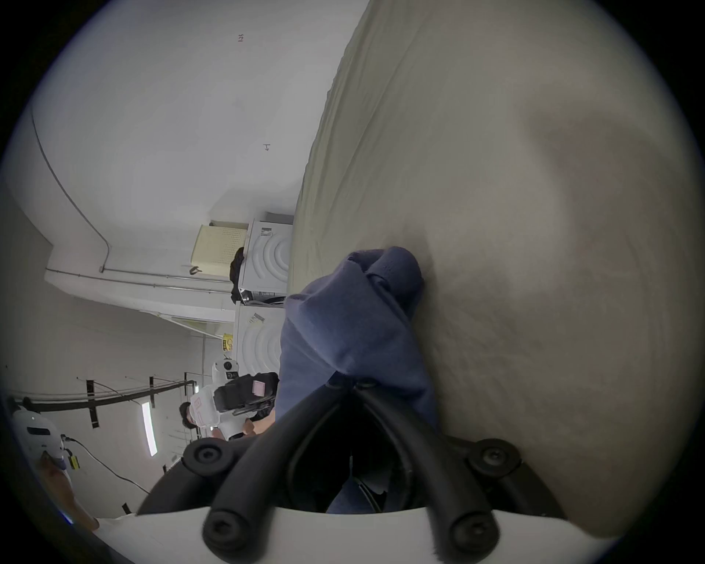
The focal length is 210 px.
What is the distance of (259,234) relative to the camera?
1.404m

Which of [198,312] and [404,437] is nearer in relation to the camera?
[404,437]

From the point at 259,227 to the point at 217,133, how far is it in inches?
29.61

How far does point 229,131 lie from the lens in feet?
2.689

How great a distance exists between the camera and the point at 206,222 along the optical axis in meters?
1.537

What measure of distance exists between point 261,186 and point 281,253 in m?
0.501

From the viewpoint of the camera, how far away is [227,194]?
1281 millimetres

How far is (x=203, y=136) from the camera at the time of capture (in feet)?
2.610

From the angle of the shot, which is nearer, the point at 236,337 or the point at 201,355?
the point at 236,337

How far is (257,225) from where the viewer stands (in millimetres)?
1424

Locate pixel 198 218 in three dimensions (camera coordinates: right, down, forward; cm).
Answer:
(-136.4, -56.4, 146.7)

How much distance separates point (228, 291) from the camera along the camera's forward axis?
1974mm

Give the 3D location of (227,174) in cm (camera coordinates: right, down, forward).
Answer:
(-83.3, -71.8, 110.9)

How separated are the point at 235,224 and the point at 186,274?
931mm

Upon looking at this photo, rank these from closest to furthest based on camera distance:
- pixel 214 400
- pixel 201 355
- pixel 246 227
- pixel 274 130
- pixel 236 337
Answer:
pixel 214 400, pixel 274 130, pixel 236 337, pixel 246 227, pixel 201 355

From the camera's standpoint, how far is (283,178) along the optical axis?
1226 millimetres

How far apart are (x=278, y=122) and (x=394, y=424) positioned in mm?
1241

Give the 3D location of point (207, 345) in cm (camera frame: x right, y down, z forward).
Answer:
(-432.2, 187.6, 506.1)

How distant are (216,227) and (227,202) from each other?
276mm

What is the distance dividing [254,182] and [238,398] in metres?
1.402

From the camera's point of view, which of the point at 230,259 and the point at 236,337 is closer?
the point at 236,337

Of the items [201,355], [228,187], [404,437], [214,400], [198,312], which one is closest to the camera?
[404,437]

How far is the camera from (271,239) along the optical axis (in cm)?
141.8
